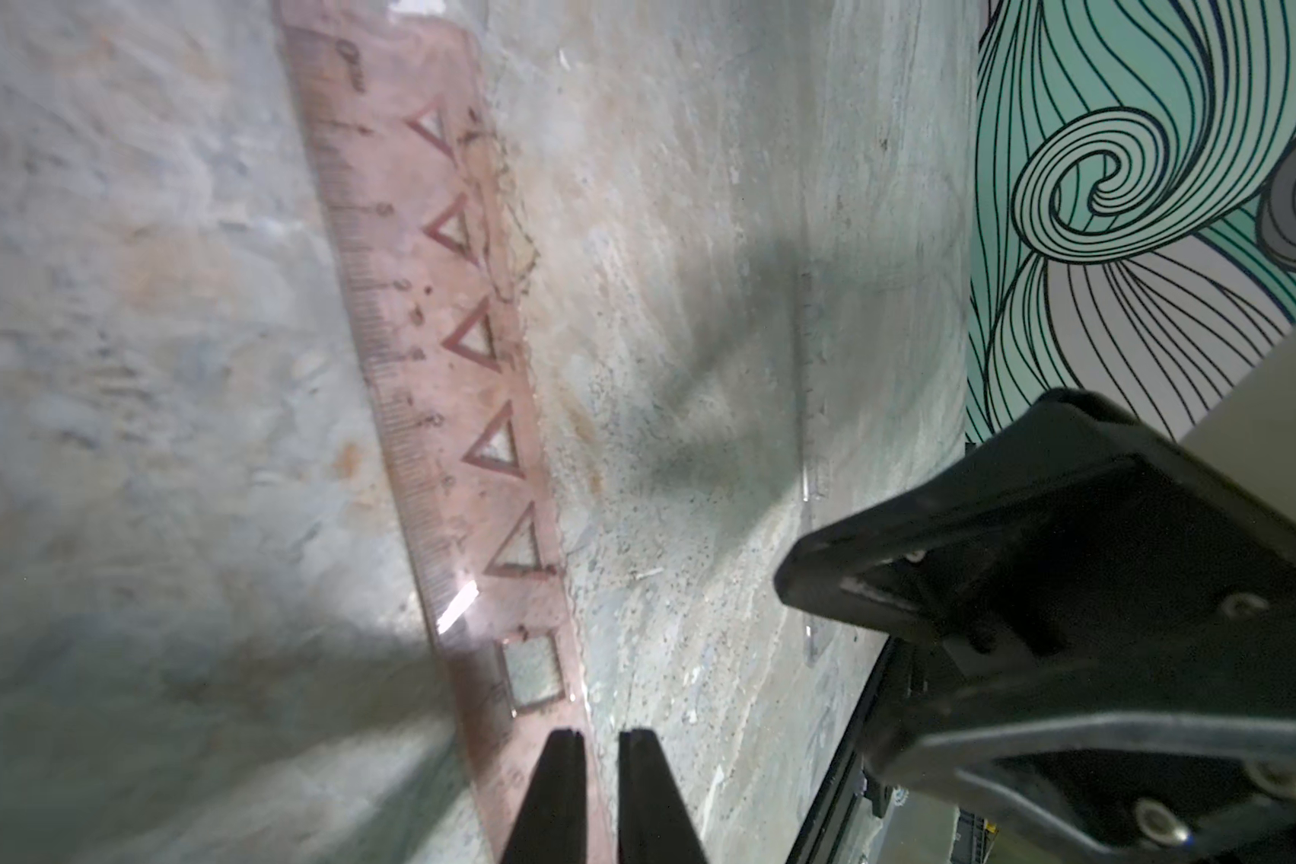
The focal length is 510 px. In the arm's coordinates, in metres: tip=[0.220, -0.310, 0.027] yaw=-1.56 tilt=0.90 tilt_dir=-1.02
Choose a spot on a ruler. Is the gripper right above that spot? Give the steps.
Ruler: pixel (386, 78)
Spot straight below the gripper: (531, 715)
Gap right in the image ≈ -0.031 m
Gap up in the image ≈ 0.105 m
Image right, in the arm's axes = (cos(yaw), sin(yaw)) = (cos(-1.56), sin(-1.56)) = (0.011, -1.000)
Image up, in the arm's axes = (-sin(yaw), cos(yaw)) = (1.000, 0.011)
Move = gap right × image right + gap up × image up = -0.031 × (0.011, -1.000) + 0.105 × (1.000, 0.011) = (0.105, 0.032) m
Target = tip + move = (0.220, -0.310) + (0.105, 0.032) = (0.325, -0.278) m
Length of the move = √(0.105² + 0.032²) = 0.110 m
Lined up (within 0.02 m)? 0.110 ≥ 0.02, so no
